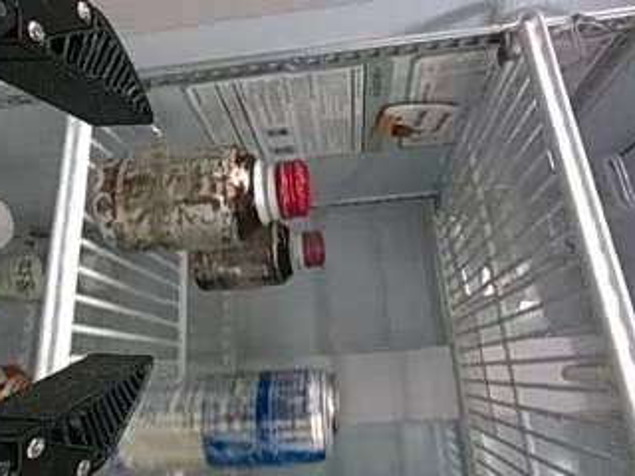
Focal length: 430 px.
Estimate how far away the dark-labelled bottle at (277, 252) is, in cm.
41.4
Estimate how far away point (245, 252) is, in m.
0.405
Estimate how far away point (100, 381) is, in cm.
14.3
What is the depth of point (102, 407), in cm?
13.4
